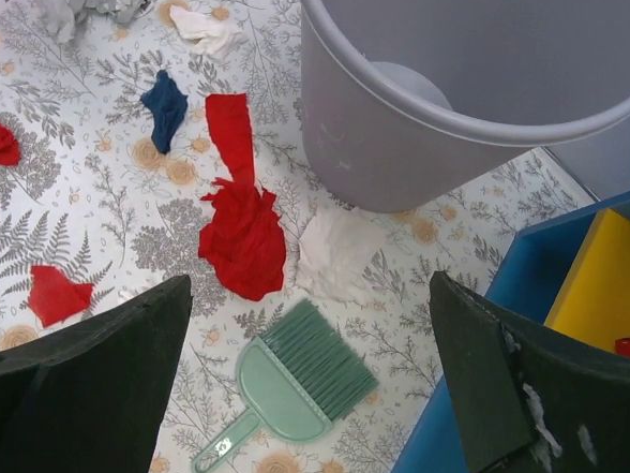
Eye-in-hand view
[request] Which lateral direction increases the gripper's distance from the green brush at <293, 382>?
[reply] right
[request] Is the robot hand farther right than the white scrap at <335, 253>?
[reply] no
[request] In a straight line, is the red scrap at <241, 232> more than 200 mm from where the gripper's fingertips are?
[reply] yes
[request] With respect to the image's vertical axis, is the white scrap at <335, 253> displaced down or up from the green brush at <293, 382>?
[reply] up
